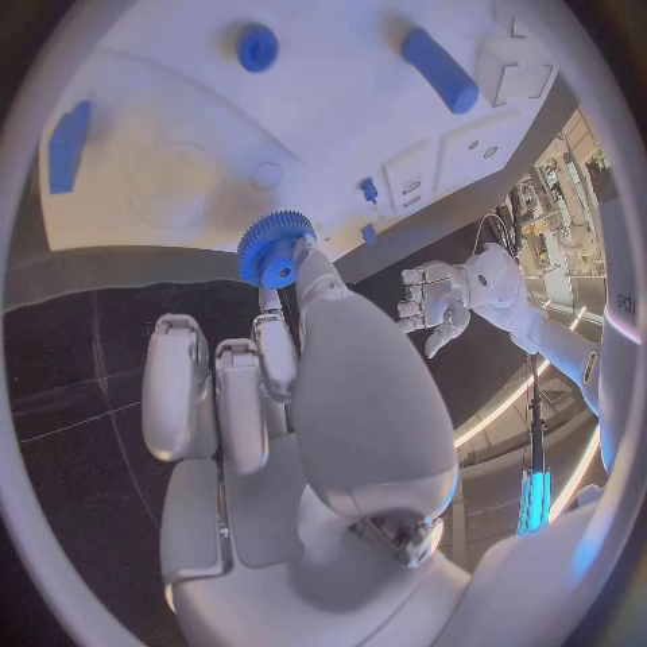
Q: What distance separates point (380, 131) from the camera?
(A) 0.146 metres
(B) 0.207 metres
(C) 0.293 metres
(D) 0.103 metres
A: D
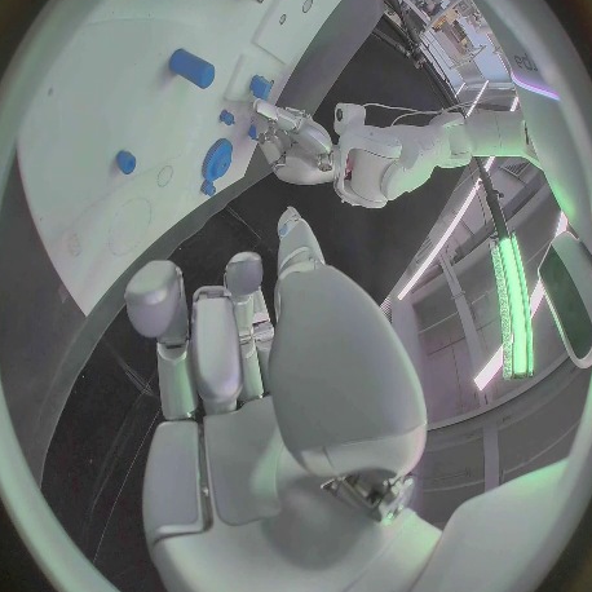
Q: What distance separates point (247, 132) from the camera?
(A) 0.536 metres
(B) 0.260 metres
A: B
